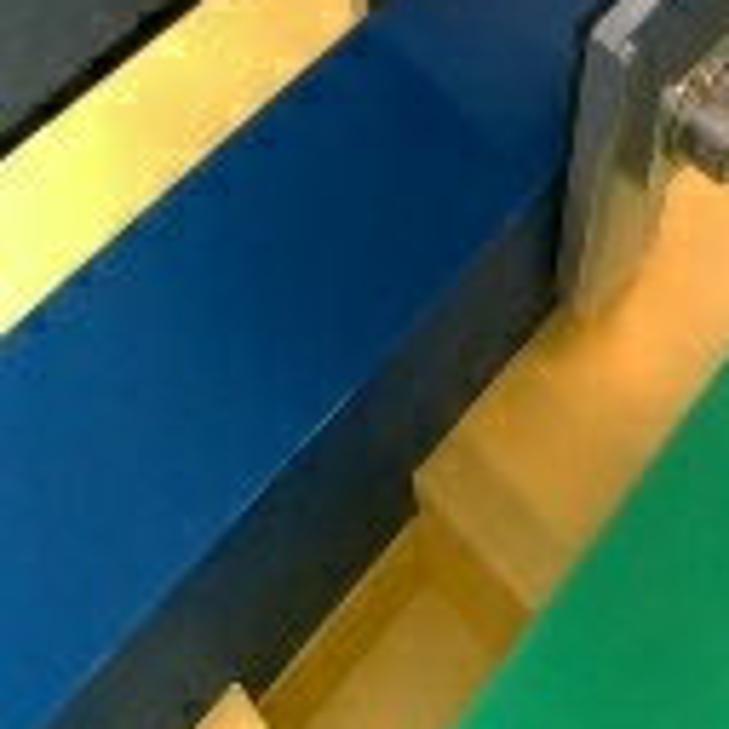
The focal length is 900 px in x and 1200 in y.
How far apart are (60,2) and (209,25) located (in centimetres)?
9.4

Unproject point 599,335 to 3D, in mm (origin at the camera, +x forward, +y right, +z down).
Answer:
(140, 37, -3)

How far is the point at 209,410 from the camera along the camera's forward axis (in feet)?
0.353

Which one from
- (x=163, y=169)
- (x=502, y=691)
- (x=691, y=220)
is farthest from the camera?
(x=163, y=169)

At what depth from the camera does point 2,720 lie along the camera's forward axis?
0.094 m

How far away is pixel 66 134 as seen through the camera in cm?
18.1

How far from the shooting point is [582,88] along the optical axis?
0.353ft

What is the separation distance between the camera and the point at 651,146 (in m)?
0.111

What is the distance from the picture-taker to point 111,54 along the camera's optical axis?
26.9 centimetres

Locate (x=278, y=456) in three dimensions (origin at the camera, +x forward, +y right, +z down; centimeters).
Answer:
(10.4, -1.0, 0.8)

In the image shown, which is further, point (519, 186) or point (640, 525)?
point (519, 186)

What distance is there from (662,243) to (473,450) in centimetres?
4.3

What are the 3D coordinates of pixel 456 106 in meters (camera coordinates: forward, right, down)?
(0.126, 0.013, -0.027)

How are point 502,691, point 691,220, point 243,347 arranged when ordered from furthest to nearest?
point 691,220 > point 243,347 > point 502,691

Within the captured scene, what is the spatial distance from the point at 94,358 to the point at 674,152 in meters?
0.075

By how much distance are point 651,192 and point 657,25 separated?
21mm

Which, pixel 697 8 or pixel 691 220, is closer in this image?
pixel 697 8

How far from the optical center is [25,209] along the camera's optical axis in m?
0.172

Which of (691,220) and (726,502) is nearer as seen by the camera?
(726,502)

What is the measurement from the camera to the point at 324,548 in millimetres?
121

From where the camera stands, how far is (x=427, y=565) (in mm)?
147

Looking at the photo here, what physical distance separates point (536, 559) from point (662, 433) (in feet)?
0.081
